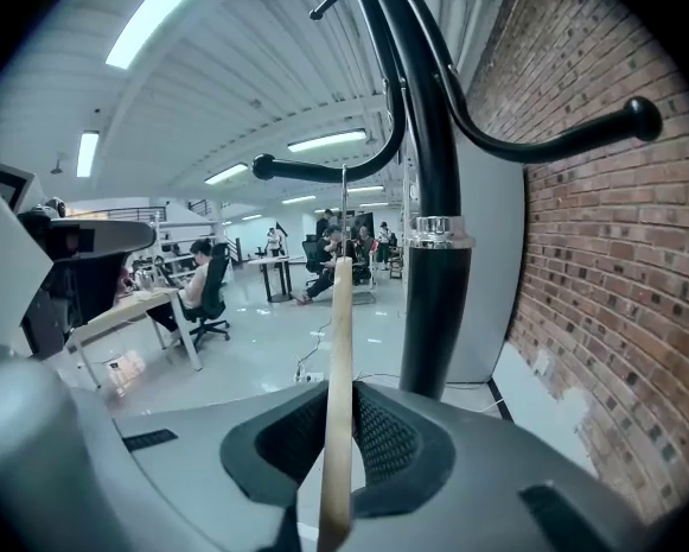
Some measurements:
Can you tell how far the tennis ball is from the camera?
Not visible.
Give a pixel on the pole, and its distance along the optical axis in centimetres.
(435, 294), 12 cm
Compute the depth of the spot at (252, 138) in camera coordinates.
244 cm.
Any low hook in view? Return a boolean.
True
